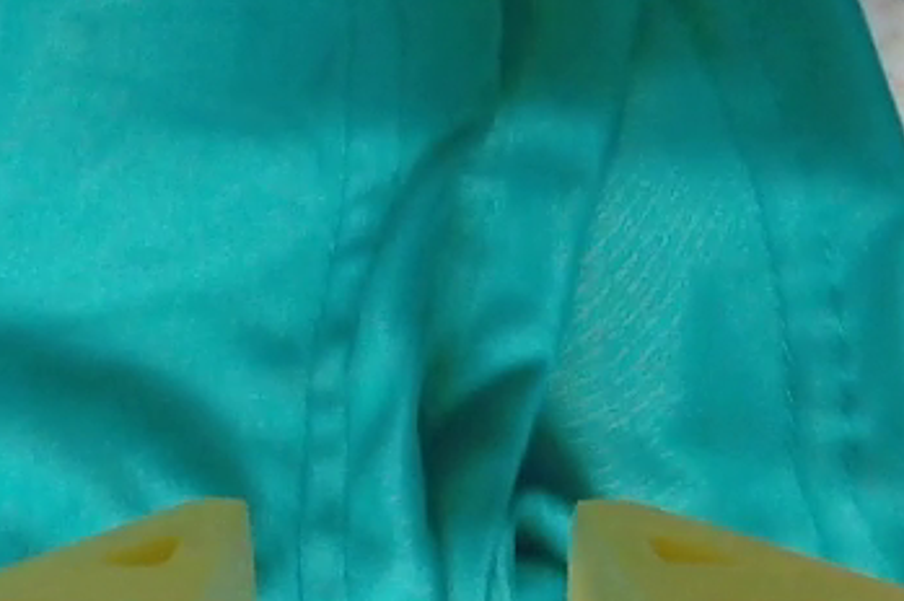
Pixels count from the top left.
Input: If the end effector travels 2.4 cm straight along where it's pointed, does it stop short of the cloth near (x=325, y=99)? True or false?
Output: True.
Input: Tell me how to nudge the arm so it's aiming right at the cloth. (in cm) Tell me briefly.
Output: Approximately 1.1 cm left and 2.1 cm up.
